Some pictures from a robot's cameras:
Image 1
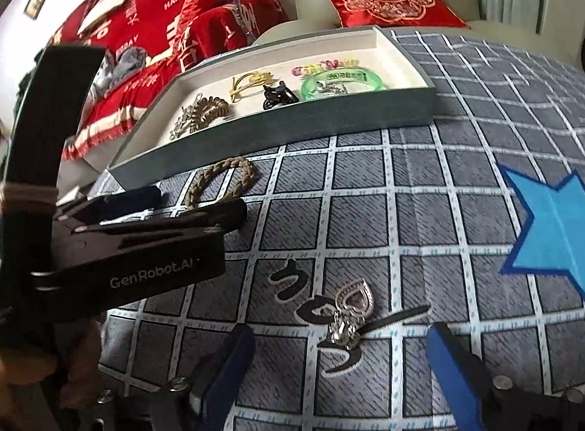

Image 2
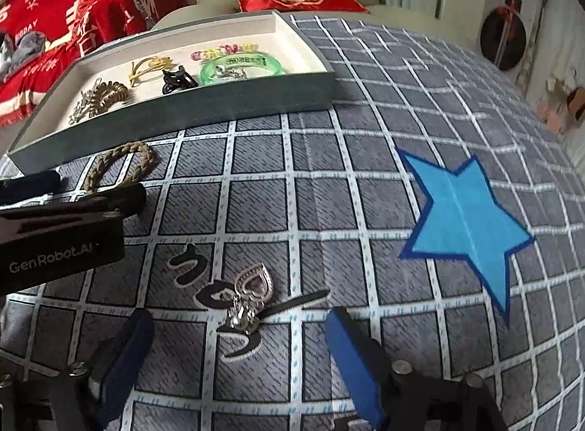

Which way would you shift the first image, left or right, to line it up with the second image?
Left
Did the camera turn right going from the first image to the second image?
Yes
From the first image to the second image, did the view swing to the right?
Yes
